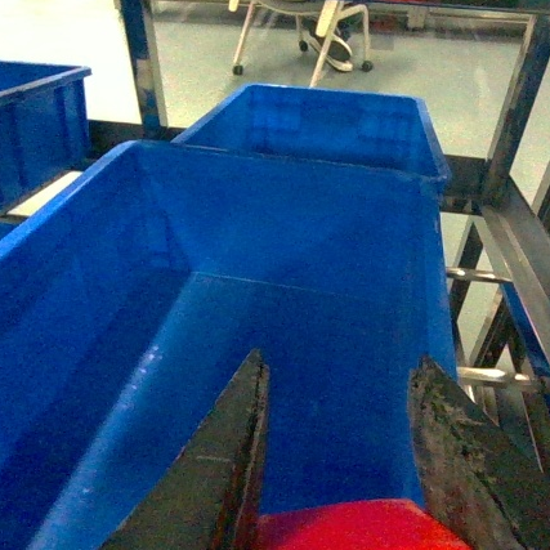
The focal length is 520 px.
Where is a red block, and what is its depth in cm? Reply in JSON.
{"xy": [366, 524], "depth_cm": 7.4}
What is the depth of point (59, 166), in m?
0.947
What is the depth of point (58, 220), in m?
0.426
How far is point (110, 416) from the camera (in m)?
0.450
